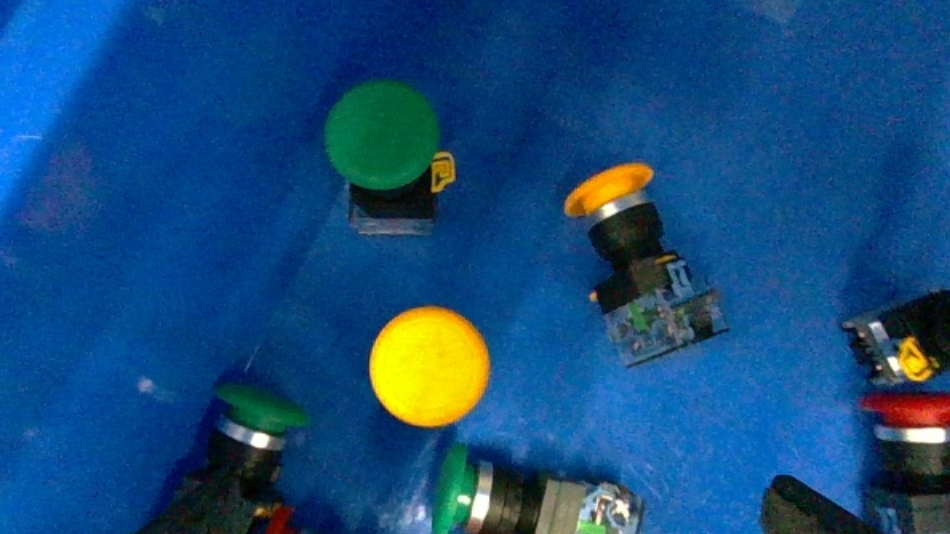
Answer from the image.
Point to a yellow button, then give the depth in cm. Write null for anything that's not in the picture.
(x=429, y=365), 20 cm
